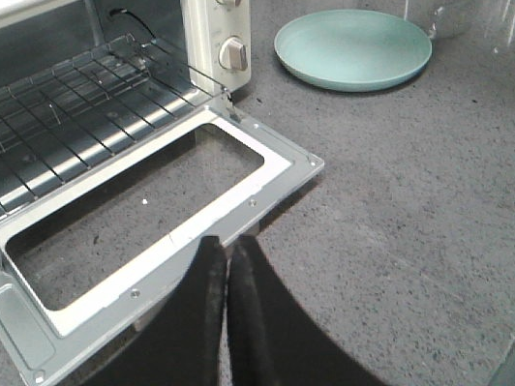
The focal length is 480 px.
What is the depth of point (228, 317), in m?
0.099
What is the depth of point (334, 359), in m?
0.067
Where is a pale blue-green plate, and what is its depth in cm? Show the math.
Position in the image: (345, 49)
Edge pixels: (276, 50), (431, 50)
Span in pixels = 431 - 276 = 155 px
Actual span ≈ 19.9 cm
Depth = focal length × actual span / span in pixels = 480 × 19.9 / 155 = 61.6 cm
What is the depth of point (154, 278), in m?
0.349
